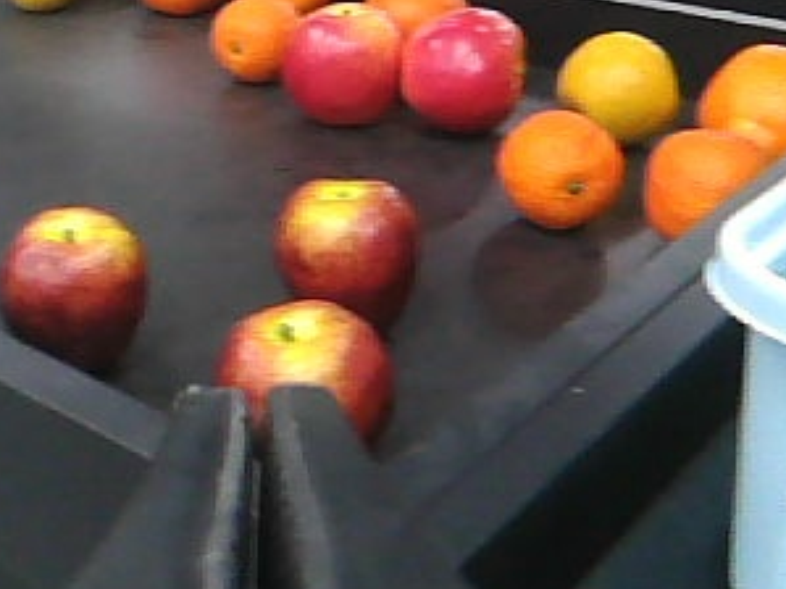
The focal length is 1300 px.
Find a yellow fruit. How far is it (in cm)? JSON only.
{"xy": [616, 80], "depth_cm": 91.7}
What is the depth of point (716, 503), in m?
0.551
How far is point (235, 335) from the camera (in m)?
0.560
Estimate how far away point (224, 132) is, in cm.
99.5
